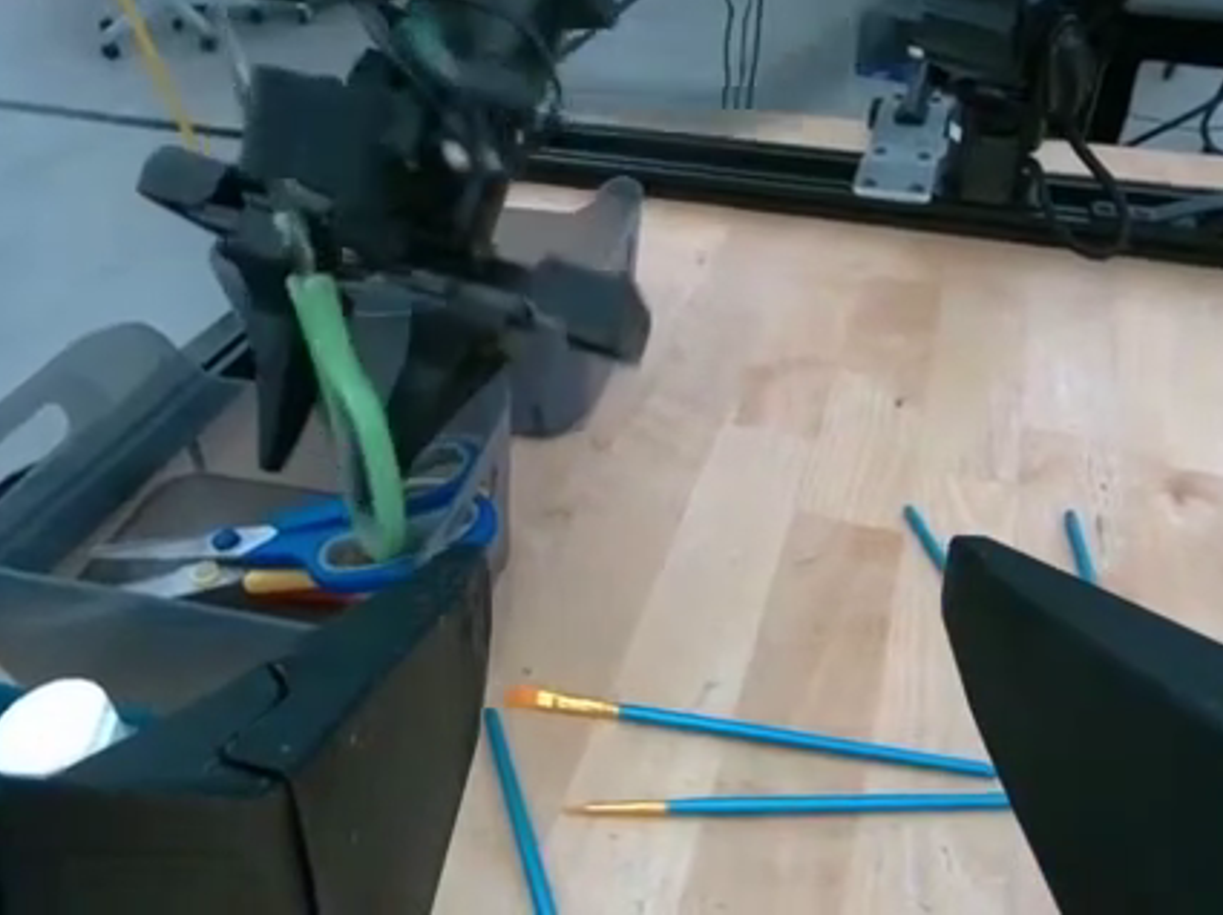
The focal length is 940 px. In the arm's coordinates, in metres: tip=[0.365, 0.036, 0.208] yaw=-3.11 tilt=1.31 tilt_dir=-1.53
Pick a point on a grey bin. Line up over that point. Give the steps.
Grey bin: pixel (130, 502)
Spot straight below the gripper: below the image
Gap right in the image ≈ -0.243 m
Gap up in the image ≈ 0.246 m
Image right, in the arm's axes = (cos(yaw), sin(yaw)) = (cos(-3.11), sin(-3.11)) = (-1.000, -0.032)
Image up, in the arm's axes = (-sin(yaw), cos(yaw)) = (0.032, -1.000)
Move = gap right × image right + gap up × image up = -0.243 × (-1.000, -0.032) + 0.246 × (0.032, -1.000) = (0.251, -0.238) m
Target = tip + move = (0.365, 0.036) + (0.251, -0.238) = (0.616, -0.202) m
Distance to move = √(0.251² + (-0.238)²) = 0.346 m
Lined up before the move (within 0.02 m)? 0.346 ≥ 0.02, so no
